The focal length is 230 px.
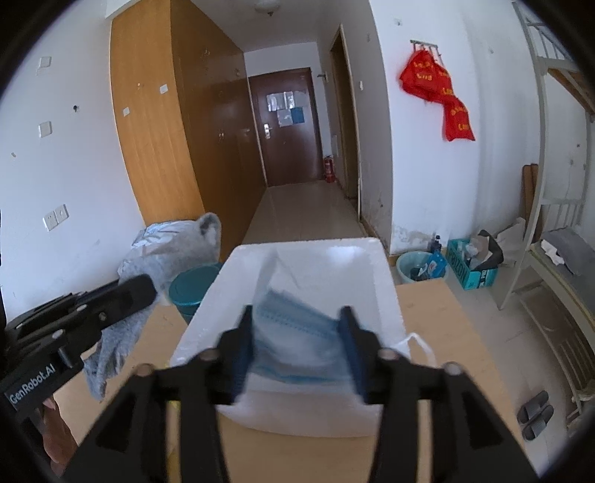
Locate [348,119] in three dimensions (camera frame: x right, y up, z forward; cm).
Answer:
(57.4, 151.7, 222.4)

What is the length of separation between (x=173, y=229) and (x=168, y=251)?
151.3 centimetres

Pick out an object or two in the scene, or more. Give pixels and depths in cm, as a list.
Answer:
- teal crate (472, 268): 119.3 cm
- sock (123, 334): 9.8 cm
- blue face mask (297, 345): 9.3 cm
- basin (413, 266): 144.4 cm
- foam box (386, 282): 18.6 cm

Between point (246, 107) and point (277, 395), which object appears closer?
point (277, 395)

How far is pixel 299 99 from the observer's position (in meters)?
3.036

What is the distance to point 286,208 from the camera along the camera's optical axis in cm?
284.8

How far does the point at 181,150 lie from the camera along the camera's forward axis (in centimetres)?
123.9

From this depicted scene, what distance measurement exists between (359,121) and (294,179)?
218.0cm

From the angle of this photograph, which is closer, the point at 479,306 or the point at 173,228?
the point at 479,306

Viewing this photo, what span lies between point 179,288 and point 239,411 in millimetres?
162

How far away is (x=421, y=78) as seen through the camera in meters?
0.805

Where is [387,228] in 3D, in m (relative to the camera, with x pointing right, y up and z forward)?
(0.631, 0.169, 1.508)

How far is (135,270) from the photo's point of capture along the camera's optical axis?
11.0cm

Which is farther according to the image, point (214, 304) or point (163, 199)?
point (163, 199)

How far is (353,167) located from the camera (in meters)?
2.538

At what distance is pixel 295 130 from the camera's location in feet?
10.881

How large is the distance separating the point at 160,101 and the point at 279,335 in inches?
65.11

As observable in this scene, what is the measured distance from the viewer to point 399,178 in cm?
124.4
